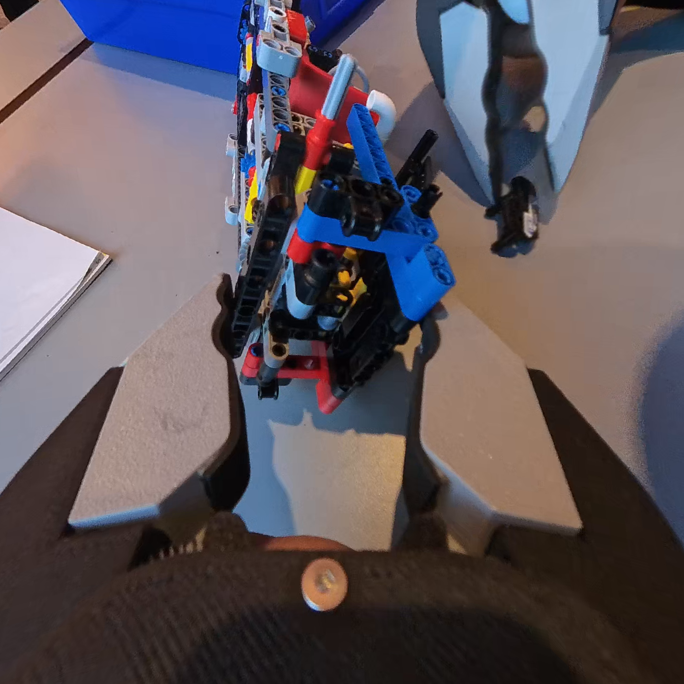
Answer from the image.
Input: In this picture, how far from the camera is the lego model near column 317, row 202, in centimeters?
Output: ~8.8 cm
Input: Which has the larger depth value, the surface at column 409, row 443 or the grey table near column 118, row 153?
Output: The grey table near column 118, row 153
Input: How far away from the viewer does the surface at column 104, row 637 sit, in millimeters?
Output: ~47 mm
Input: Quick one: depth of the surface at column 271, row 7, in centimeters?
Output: ~14.8 cm
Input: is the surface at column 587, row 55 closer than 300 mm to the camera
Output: Yes
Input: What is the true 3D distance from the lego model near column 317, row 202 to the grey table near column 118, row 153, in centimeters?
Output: ~28.7 cm
